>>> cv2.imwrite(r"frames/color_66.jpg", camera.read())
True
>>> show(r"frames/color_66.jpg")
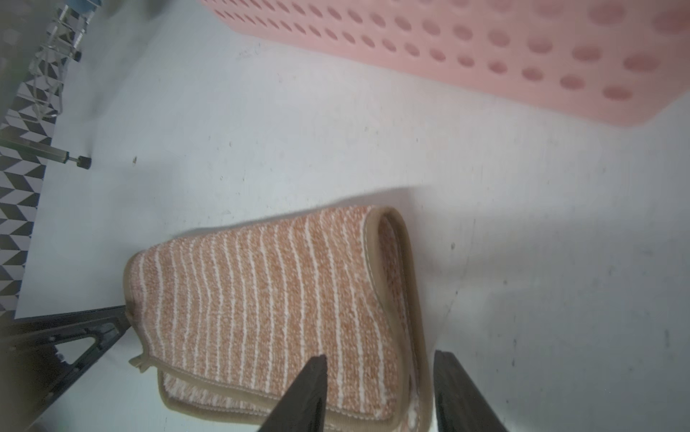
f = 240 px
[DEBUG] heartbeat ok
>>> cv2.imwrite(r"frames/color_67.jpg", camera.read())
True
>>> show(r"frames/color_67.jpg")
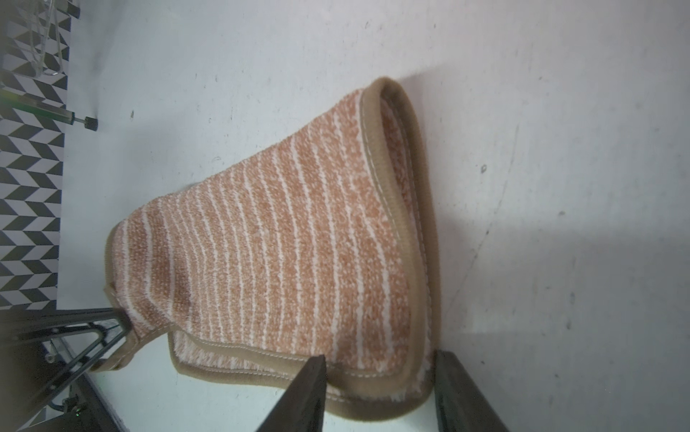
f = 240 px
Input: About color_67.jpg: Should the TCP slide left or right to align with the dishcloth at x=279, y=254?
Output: left
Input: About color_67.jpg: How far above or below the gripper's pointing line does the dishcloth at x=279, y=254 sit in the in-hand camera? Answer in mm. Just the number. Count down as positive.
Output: -20
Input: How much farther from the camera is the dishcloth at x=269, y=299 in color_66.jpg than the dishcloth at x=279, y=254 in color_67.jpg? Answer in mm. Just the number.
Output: 38
